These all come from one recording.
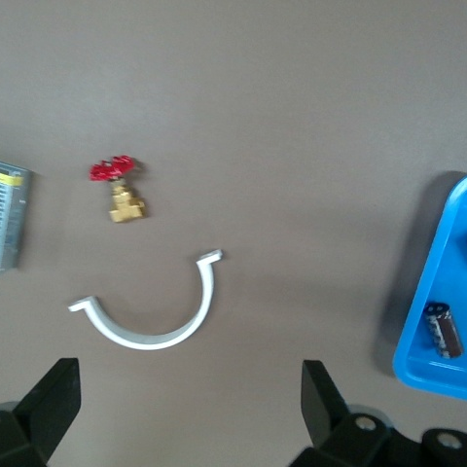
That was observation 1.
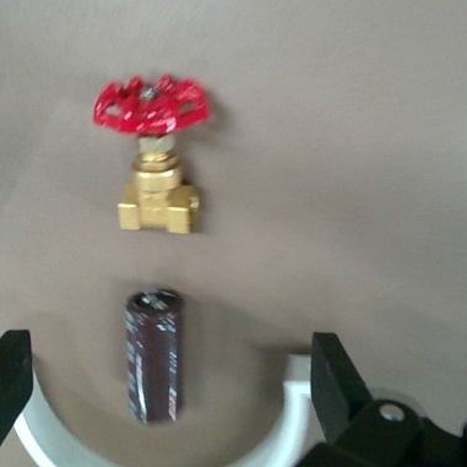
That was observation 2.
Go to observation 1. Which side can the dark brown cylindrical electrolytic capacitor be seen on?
right
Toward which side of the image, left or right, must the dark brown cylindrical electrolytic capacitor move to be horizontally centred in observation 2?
right
